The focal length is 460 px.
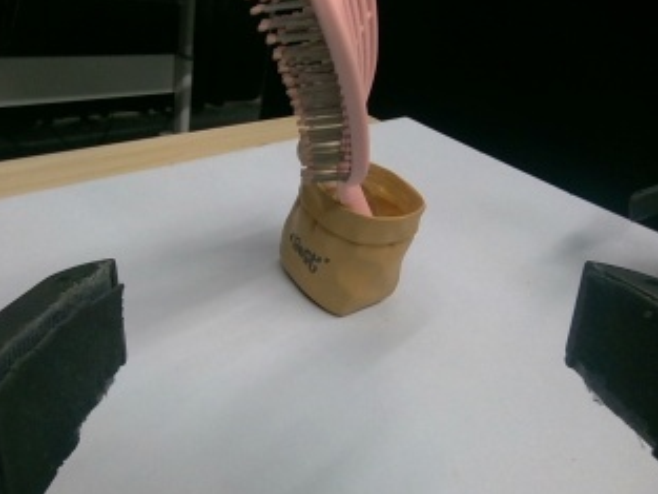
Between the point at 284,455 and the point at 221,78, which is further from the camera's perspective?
the point at 221,78

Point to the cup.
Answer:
(354,247)

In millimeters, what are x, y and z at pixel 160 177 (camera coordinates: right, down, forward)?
(-146, -60, 387)

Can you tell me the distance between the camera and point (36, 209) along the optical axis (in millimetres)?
313

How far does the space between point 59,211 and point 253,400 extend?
0.21m

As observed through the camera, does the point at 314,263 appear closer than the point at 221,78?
Yes

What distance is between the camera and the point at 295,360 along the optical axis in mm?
258

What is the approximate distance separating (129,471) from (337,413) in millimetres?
102

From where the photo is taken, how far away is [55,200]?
325 mm

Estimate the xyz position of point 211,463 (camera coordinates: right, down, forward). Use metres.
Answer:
(-0.053, 0.096, 0.200)

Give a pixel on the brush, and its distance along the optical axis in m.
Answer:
[333,89], 0.169 m

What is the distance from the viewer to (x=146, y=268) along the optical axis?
0.953ft

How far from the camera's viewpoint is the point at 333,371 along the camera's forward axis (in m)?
0.26

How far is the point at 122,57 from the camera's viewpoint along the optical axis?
1.53m

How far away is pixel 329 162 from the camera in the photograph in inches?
7.52

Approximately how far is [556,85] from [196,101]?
1660mm

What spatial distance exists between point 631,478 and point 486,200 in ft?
0.98

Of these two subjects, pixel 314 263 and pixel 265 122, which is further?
pixel 265 122

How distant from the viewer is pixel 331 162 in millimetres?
191
